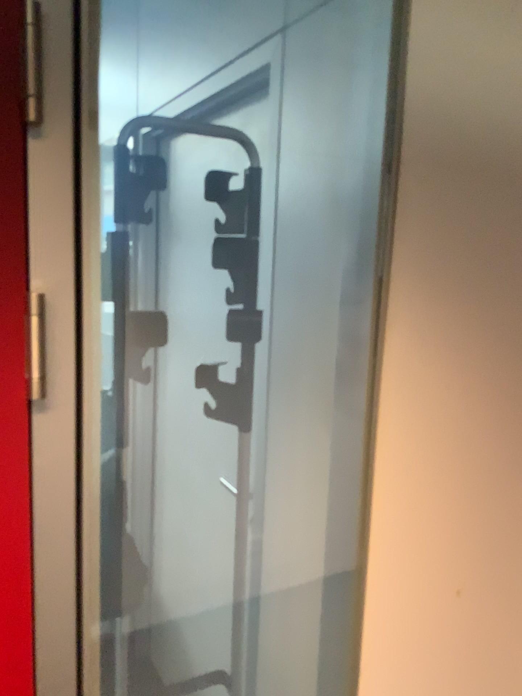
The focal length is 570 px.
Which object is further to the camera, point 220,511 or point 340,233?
point 220,511

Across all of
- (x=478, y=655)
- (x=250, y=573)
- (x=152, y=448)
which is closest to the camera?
(x=478, y=655)

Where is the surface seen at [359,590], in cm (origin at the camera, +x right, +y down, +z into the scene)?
(17, 42, 98)

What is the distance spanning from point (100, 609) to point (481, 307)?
82 cm

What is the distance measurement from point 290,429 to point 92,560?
0.56 metres

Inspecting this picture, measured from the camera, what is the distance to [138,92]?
1.99 meters

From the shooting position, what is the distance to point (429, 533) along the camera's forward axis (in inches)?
41.0

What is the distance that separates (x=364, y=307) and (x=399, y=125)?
284mm

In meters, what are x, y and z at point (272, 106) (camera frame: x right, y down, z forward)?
(0.03, -0.53, 1.30)

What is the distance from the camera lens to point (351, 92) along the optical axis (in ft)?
3.28

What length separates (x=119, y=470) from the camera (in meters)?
0.93

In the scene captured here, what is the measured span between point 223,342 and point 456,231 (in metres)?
0.79

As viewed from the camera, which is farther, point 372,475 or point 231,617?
point 231,617

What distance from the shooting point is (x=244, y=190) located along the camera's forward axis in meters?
1.45

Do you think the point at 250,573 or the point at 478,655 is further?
the point at 250,573

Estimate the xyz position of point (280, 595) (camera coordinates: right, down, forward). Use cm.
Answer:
(4, 56, 126)

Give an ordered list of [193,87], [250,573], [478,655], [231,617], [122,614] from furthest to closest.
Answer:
[193,87] → [231,617] → [250,573] → [478,655] → [122,614]

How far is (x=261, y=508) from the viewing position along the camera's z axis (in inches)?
55.8

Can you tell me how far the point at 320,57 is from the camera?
3.70ft

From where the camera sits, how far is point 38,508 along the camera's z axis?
0.69m

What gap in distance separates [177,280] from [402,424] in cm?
96

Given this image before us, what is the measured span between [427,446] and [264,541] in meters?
0.48

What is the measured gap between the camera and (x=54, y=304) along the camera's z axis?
66 cm
